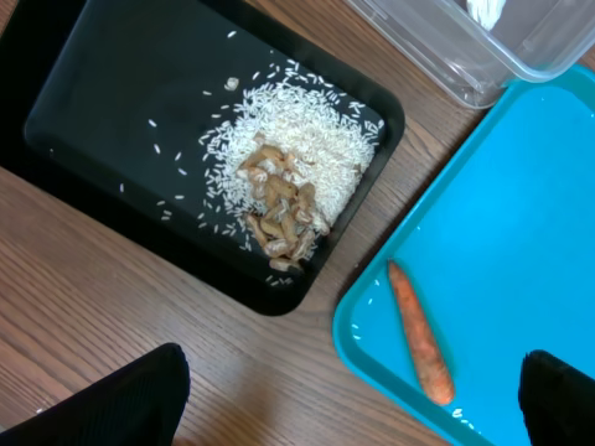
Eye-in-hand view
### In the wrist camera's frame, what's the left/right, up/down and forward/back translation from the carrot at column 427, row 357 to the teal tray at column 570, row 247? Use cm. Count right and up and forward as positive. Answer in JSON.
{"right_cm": 12.4, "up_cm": 8.7, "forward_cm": 1.7}

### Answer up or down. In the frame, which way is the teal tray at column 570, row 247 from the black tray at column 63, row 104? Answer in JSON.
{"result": "down"}

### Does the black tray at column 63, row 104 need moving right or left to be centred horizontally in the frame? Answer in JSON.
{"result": "right"}

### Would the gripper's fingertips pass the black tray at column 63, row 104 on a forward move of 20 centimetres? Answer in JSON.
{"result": false}

